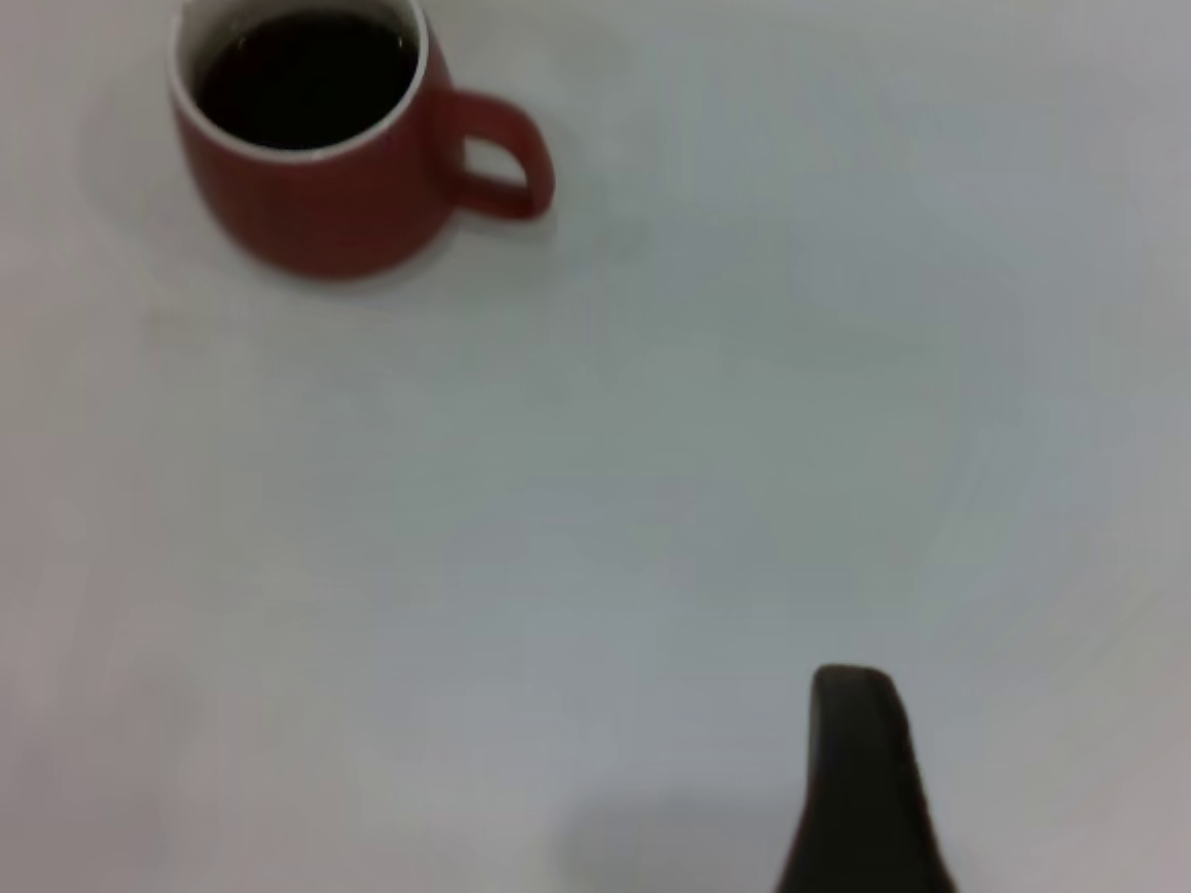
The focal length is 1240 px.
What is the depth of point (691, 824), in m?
0.406
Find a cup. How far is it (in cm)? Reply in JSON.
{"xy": [308, 197], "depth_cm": 39.8}
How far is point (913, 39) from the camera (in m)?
0.512
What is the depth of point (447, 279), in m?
0.458
